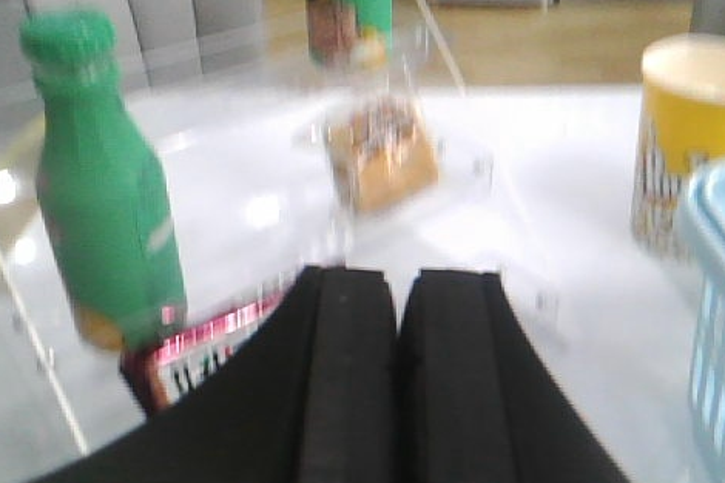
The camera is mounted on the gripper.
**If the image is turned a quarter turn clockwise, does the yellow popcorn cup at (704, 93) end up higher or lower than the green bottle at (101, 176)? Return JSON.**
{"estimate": "lower"}

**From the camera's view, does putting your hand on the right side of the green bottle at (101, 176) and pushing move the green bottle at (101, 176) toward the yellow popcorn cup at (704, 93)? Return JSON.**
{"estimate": "no"}

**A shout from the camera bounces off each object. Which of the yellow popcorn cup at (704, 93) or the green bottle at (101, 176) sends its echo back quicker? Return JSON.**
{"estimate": "the green bottle"}

